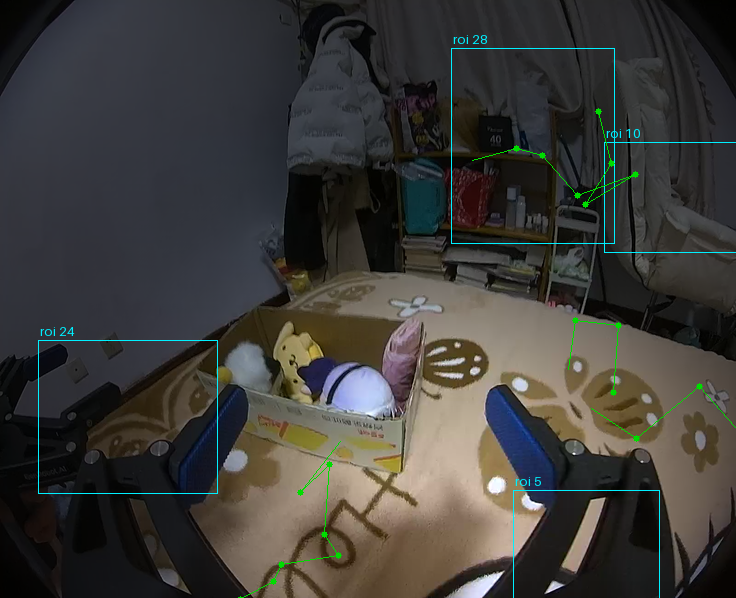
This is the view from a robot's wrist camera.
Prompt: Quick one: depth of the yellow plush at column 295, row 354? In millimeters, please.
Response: 359

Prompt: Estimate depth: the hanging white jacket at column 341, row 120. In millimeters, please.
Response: 876

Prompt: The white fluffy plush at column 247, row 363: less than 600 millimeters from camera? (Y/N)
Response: Y

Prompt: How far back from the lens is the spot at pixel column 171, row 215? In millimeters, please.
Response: 932

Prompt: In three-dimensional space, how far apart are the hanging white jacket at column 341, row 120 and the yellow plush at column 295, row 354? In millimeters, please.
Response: 900

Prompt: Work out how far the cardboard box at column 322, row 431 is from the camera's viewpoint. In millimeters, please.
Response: 260

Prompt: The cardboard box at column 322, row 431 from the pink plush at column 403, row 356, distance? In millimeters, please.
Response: 110

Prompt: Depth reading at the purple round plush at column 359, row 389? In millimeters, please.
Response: 247

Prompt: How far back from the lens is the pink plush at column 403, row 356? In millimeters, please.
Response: 270

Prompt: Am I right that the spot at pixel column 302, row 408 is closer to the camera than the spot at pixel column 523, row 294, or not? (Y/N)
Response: Y

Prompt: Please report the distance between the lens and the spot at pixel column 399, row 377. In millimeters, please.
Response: 282

